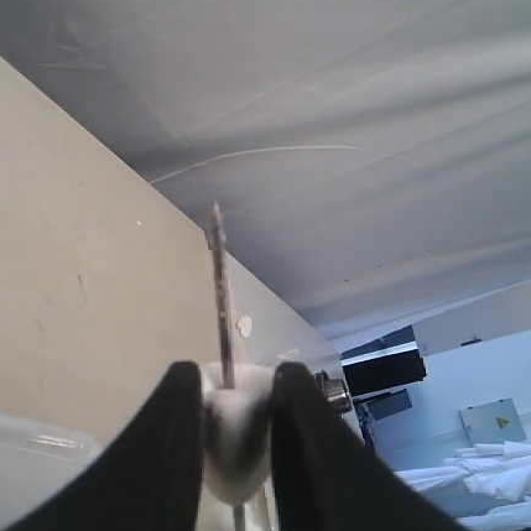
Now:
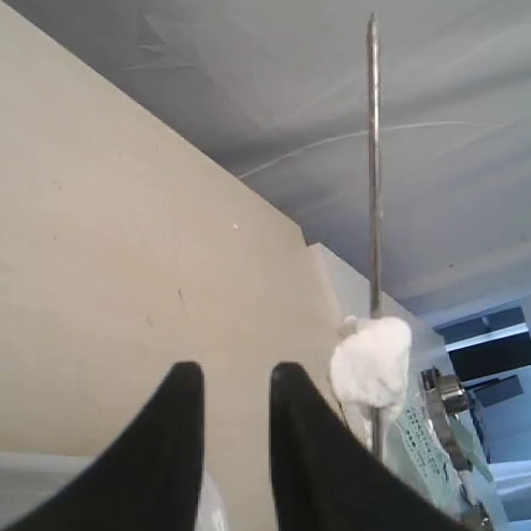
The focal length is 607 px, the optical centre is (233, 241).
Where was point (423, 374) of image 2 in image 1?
[315, 377]
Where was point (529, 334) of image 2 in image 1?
[418, 351]
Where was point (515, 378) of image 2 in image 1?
[405, 392]
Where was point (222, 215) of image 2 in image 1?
[127, 213]
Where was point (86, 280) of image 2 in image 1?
out of view
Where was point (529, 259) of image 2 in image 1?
[415, 277]
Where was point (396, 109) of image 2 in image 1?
[296, 130]
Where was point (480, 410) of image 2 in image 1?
[372, 422]
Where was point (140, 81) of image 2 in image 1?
[55, 80]
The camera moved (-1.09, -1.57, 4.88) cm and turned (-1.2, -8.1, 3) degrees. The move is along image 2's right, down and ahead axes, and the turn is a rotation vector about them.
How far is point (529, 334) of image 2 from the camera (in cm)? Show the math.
Same point in image 1: (418, 351)
Lens distortion: small
With the camera's turn undone = (418, 351) rotated by (1.2, 8.1, -3) degrees = (521, 331)
Parallax in x = 521 − 529 = -8 px, too small to triangulate
Depth by eye ≈ 520.1 cm
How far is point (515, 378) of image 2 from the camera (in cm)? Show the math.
Same point in image 1: (405, 392)
Lens distortion: small
With the camera's turn undone = (405, 392) rotated by (1.2, 8.1, -3) degrees = (509, 374)
Parallax in x = 509 − 515 = -6 px, too small to triangulate
Depth by eye ≈ 571.9 cm
